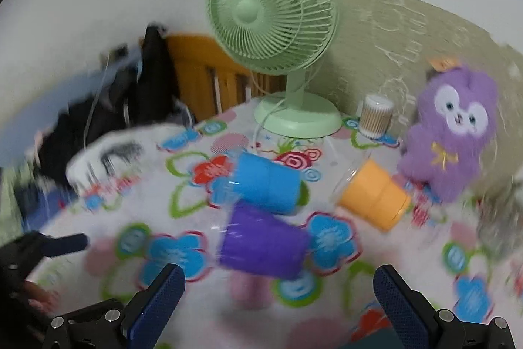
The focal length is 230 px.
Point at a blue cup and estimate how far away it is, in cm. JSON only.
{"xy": [269, 186], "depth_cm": 23.7}
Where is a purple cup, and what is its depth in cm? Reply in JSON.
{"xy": [260, 244], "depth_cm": 18.3}
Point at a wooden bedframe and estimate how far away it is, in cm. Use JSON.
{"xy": [197, 67], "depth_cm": 66.1}
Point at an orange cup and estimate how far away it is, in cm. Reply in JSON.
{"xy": [367, 190], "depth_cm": 23.5}
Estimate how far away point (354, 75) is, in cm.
39.3
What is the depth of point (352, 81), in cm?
40.3
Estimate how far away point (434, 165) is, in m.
0.28
